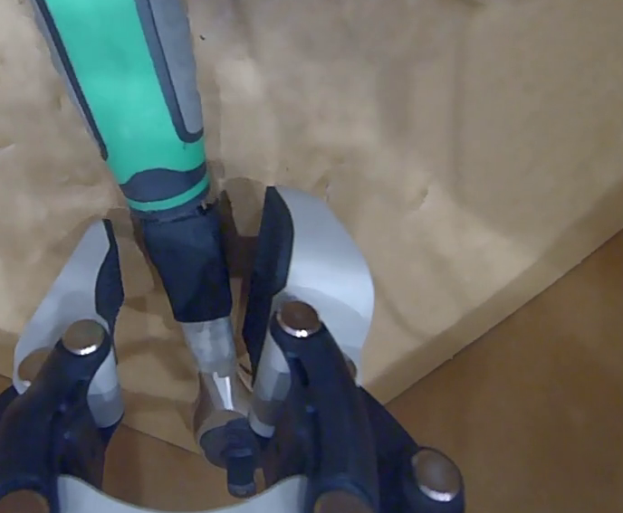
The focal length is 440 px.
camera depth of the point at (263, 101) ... 12.2 cm
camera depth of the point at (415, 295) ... 18.0 cm
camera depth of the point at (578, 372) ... 16.5 cm
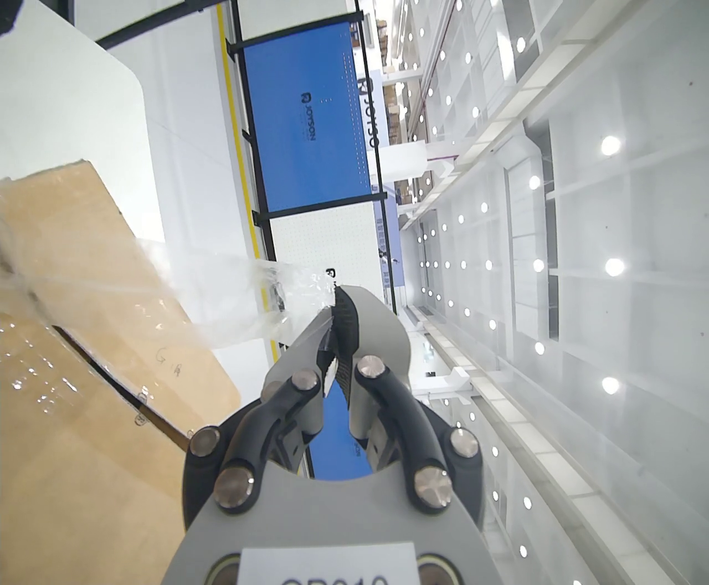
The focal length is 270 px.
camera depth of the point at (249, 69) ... 225.3 cm
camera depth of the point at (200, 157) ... 171.4 cm
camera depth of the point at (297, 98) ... 224.1 cm
